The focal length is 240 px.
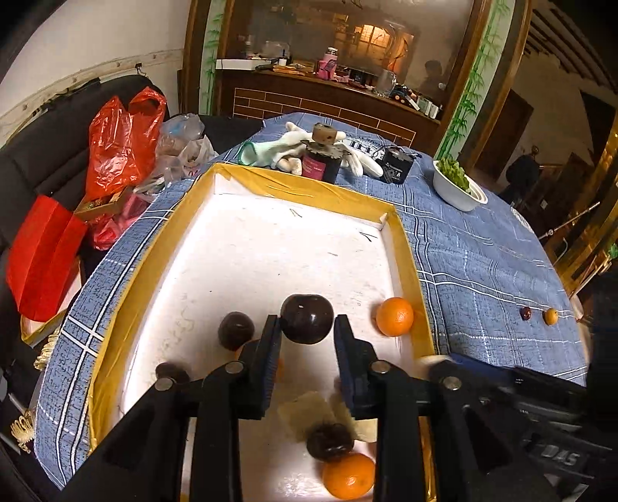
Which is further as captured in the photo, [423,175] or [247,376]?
[423,175]

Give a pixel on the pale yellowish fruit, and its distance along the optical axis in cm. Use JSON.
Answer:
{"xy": [309, 413], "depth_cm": 12.5}

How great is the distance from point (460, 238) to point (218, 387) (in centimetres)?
40.4

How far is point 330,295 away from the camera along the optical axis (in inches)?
8.63

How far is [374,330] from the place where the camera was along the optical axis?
0.204 metres

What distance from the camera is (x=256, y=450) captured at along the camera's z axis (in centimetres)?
11.9

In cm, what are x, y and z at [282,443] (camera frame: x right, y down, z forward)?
(-1.8, 12.6, 12.7)

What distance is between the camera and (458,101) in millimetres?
807

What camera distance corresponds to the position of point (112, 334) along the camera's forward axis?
0.359 ft

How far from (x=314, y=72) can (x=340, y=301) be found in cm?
122.0

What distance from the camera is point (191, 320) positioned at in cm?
17.0

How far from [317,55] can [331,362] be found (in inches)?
54.30

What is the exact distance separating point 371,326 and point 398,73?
1.317 m

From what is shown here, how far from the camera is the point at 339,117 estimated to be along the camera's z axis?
1003mm

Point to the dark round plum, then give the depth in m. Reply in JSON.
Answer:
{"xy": [306, 319], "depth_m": 0.115}

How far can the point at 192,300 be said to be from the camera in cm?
18.2

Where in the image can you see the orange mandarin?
[280, 366]

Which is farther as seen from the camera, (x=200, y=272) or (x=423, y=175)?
(x=423, y=175)

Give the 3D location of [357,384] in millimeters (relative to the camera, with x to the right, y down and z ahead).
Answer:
(17, 43, 72)

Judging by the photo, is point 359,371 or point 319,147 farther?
point 319,147
